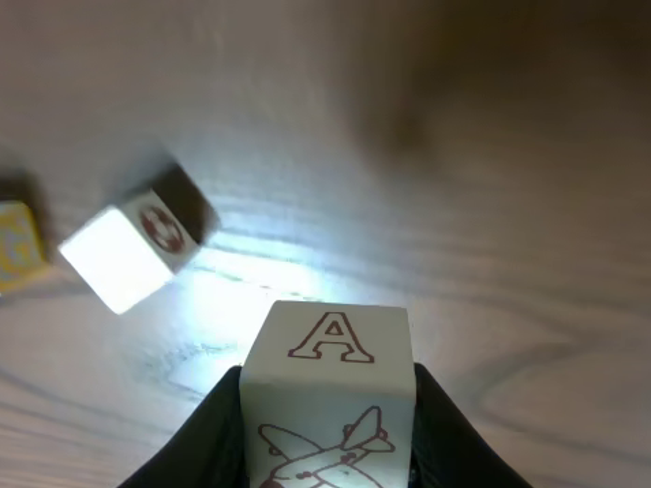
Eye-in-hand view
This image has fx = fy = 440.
Suppose you skip the block at pixel [326, 376] except when it is farther from the camera than the cube at pixel [128, 250]. Do you skip the block at pixel [326, 376]?
a: no
b: yes

b

To push the cube at pixel [128, 250] toward the block at pixel [326, 376], should I put my hand on the right or left side of the cube at pixel [128, 250], as seen from the camera?
a: right
b: left

b

If the cube at pixel [128, 250] and the block at pixel [326, 376] were towed in a line straight toward the camera, would the cube at pixel [128, 250] be in front?
a: yes
b: no

b

To stop the cube at pixel [128, 250] from being pushed sideways into the block at pixel [326, 376], which side of the cube at pixel [128, 250] should a stopper go on, right or left, as the camera sees it?
a: right
b: left

a

If fog creeps into the image from the top edge, which of the block at pixel [326, 376] or the cube at pixel [128, 250] is swallowed first?
a: the cube
b: the block

a

